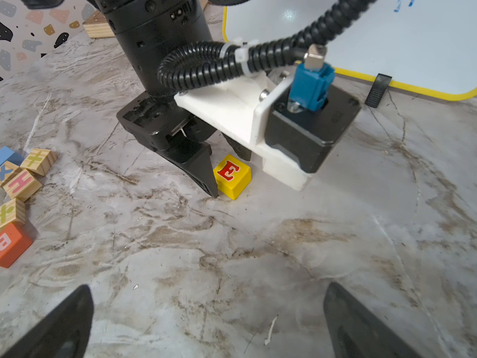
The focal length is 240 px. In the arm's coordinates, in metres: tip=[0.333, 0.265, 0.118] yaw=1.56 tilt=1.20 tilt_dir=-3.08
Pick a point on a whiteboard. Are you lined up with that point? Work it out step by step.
Whiteboard: pixel (439, 32)
Spot straight below the gripper: (237, 337)
Offset right in the picture ≈ 0.206 m
Offset up in the picture ≈ 0.200 m
Picture right, in the arm's axes = (cos(yaw), sin(yaw)) = (cos(1.56), sin(1.56)) = (0.011, 1.000)
Picture up, in the arm's axes = (-sin(yaw), cos(yaw)) = (-1.000, 0.011)
Move = offset right × picture right + offset up × picture up = 0.206 × (0.011, 1.000) + 0.200 × (-1.000, 0.011) = (-0.198, 0.208) m
Goal = tip + move = (0.333, 0.265) + (-0.198, 0.208) = (0.135, 0.473) m
Length of the move = √((-0.198)² + 0.208²) = 0.287 m
Lined up (within 0.02 m)? 0.287 ≥ 0.02, so no
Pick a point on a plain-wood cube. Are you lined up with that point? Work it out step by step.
Plain-wood cube: pixel (42, 158)
Spot straight below the gripper: (237, 337)
Offset right in the picture ≈ -0.228 m
Offset up in the picture ≈ 0.174 m
Picture right, in the arm's axes = (cos(yaw), sin(yaw)) = (cos(1.56), sin(1.56)) = (0.011, 1.000)
Picture up, in the arm's axes = (-sin(yaw), cos(yaw)) = (-1.000, 0.011)
Move = offset right × picture right + offset up × picture up = -0.228 × (0.011, 1.000) + 0.174 × (-1.000, 0.011) = (-0.177, -0.226) m
Goal = tip + move = (0.333, 0.265) + (-0.177, -0.226) = (0.156, 0.039) m
Length of the move = √((-0.177)² + (-0.226)²) = 0.287 m
Lined up (within 0.02 m)? 0.287 ≥ 0.02, so no
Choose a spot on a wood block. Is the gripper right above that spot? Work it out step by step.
Wood block: pixel (10, 212)
Spot straight below the gripper: (237, 337)
Offset right in the picture ≈ -0.233 m
Offset up in the picture ≈ 0.105 m
Picture right, in the arm's axes = (cos(yaw), sin(yaw)) = (cos(1.56), sin(1.56)) = (0.011, 1.000)
Picture up, in the arm's axes = (-sin(yaw), cos(yaw)) = (-1.000, 0.011)
Move = offset right × picture right + offset up × picture up = -0.233 × (0.011, 1.000) + 0.105 × (-1.000, 0.011) = (-0.108, -0.232) m
Goal = tip + move = (0.333, 0.265) + (-0.108, -0.232) = (0.225, 0.033) m
Length of the move = √((-0.108)² + (-0.232)²) = 0.256 m
Lined up (within 0.02 m)? 0.256 ≥ 0.02, so no
